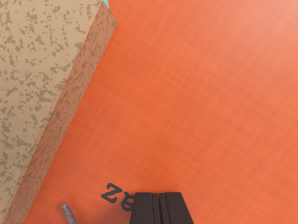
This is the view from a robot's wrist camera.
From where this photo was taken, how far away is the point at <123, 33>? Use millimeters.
77 millimeters
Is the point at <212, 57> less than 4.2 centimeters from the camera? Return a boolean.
false
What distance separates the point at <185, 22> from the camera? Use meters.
0.076 meters
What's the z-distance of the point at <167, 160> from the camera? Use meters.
0.086 meters
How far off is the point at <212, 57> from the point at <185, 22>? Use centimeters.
1.5 centimeters
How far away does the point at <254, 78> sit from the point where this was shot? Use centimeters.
7.9 centimeters
